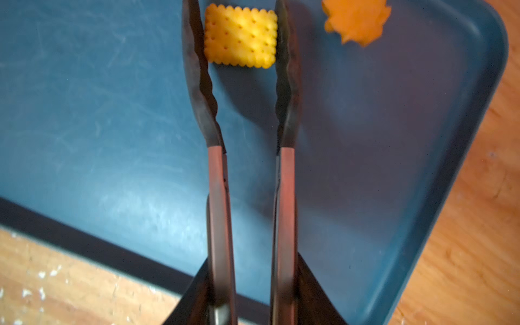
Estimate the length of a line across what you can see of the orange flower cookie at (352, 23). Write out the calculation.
Actual size: about 3.9 cm
Endpoints: (325, 23), (384, 23)
Apparent size = 384 - 325 = 59 px
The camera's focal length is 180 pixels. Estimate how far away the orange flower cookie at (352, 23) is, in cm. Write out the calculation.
Depth = focal length * actual size / apparent size = 180 * 3.9 / 59 = 11.9 cm
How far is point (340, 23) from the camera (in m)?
0.119
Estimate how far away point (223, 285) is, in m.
0.067
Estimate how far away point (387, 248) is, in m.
0.151
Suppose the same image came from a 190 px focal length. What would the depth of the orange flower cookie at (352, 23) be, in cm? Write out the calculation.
Depth = focal length * actual size / apparent size = 190 * 3.9 / 59 = 12.6 cm
